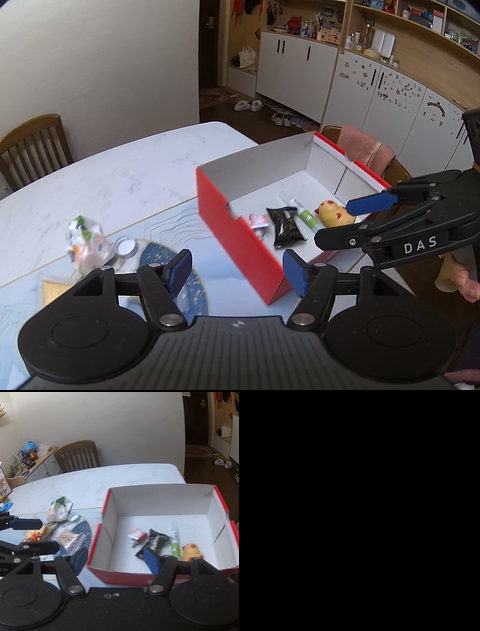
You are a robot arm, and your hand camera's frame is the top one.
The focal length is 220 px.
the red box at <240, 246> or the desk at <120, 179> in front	the red box
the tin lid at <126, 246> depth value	33.8 centimetres
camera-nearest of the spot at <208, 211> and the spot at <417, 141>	the spot at <208, 211>
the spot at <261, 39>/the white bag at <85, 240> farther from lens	the spot at <261, 39>
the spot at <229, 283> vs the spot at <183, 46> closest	the spot at <229, 283>
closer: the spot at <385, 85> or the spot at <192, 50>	the spot at <192, 50>
